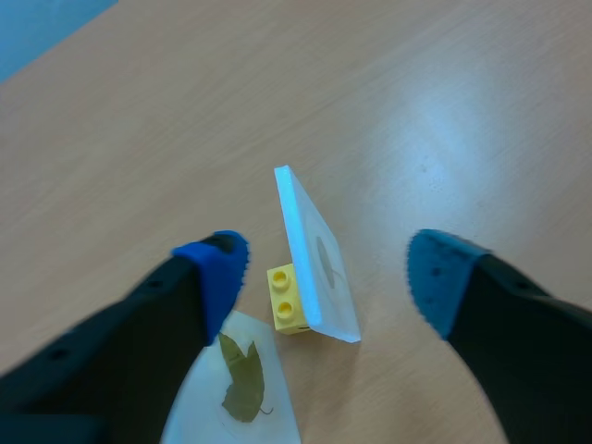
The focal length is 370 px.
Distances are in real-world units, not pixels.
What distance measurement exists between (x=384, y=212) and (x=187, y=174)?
137 millimetres

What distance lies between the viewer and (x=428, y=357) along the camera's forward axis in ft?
0.561

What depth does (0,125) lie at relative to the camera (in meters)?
0.335

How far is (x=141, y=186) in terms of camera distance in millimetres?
259

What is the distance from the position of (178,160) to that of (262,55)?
104 millimetres

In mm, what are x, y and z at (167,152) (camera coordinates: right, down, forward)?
(-96, -56, 265)

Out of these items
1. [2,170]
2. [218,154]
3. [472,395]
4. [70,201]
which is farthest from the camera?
[2,170]

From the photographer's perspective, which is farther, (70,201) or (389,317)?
(70,201)

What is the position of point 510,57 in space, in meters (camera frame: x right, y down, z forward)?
(0.129, -0.105, 0.219)

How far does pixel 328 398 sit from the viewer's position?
17.6 centimetres

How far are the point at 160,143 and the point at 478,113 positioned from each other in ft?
0.711

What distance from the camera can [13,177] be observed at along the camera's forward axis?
0.989ft

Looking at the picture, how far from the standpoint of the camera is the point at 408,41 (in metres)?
0.245

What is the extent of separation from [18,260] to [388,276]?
10.37 inches

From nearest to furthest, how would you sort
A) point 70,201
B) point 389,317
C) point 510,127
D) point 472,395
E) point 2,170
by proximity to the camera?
point 472,395 < point 389,317 < point 510,127 < point 70,201 < point 2,170

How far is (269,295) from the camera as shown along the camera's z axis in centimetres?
20.3

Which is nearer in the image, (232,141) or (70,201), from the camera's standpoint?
(232,141)

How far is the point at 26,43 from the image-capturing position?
0.607 m

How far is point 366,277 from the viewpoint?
0.634ft

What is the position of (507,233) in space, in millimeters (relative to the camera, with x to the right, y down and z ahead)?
(105, 2, 182)

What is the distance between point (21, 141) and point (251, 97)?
218 millimetres

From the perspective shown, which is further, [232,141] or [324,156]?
[232,141]

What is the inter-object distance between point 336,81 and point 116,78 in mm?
200
